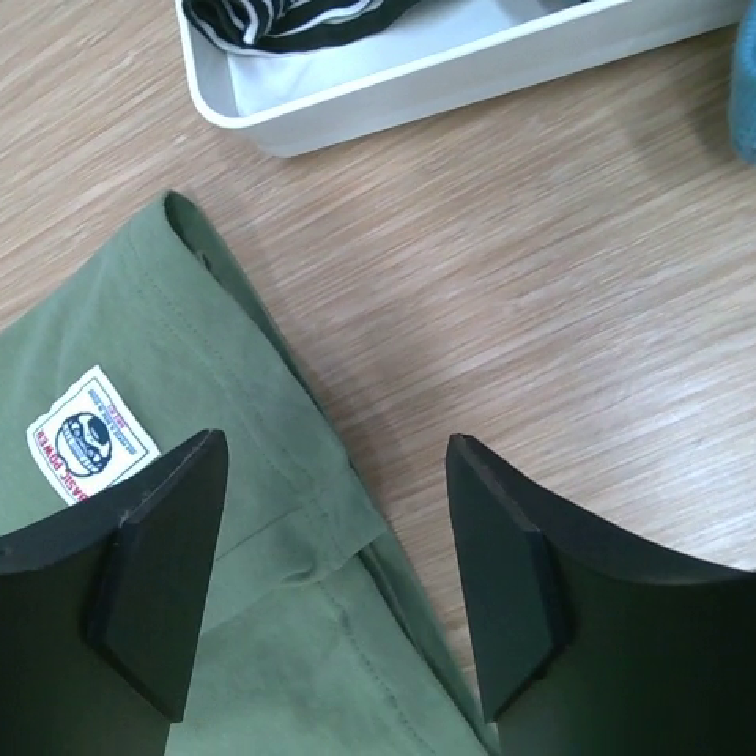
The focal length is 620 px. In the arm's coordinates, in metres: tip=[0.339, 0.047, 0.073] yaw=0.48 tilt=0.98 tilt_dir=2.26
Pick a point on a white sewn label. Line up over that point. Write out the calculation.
White sewn label: pixel (87, 444)
Spot straight below the gripper: (388, 444)
Error right in the image ≈ -0.101 m
Error up in the image ≈ -0.001 m
Image right, in the arm's axes = (cos(yaw), sin(yaw)) = (cos(0.48), sin(0.48)) = (0.887, 0.462)
Image up, in the arm's axes = (-sin(yaw), cos(yaw)) = (-0.462, 0.887)
Move = error right * image right + error up * image up = -0.101 * (0.887, 0.462) + (-0.001) * (-0.462, 0.887) = (-0.089, -0.048) m
New position = tip + move = (0.339, 0.047) + (-0.089, -0.048) = (0.250, -0.001) m
Length of the move = sqrt((-0.089)^2 + (-0.048)^2) = 0.101 m
Lined up before the move (within 0.02 m)? 0.101 >= 0.02, so no
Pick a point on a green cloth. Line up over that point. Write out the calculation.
Green cloth: pixel (326, 660)
Spot straight below the gripper: (388, 444)
Error right in the image ≈ -0.020 m
Error up in the image ≈ -0.073 m
Image right, in the arm's axes = (cos(yaw), sin(yaw)) = (cos(0.48), sin(0.48)) = (0.887, 0.462)
Image up, in the arm's axes = (-sin(yaw), cos(yaw)) = (-0.462, 0.887)
Move = error right * image right + error up * image up = -0.020 * (0.887, 0.462) + (-0.073) * (-0.462, 0.887) = (0.016, -0.074) m
New position = tip + move = (0.339, 0.047) + (0.016, -0.074) = (0.355, -0.027) m
Length of the move = sqrt(0.016^2 + (-0.074)^2) = 0.076 m
Lined up before the move (within 0.02 m)? 0.076 >= 0.02, so no
